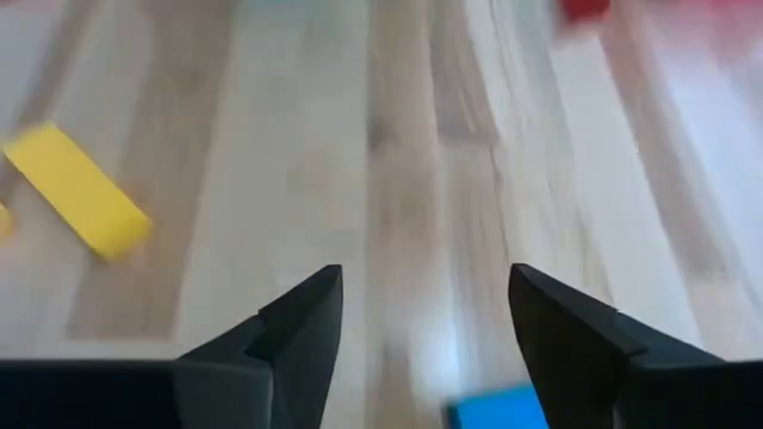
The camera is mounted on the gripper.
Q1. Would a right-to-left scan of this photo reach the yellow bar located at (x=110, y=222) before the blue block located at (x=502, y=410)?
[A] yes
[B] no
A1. [B]

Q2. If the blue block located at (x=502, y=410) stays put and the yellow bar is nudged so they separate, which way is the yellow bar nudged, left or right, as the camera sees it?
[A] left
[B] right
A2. [A]

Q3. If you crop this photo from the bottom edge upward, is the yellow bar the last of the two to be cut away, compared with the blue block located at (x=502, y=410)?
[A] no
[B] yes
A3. [B]

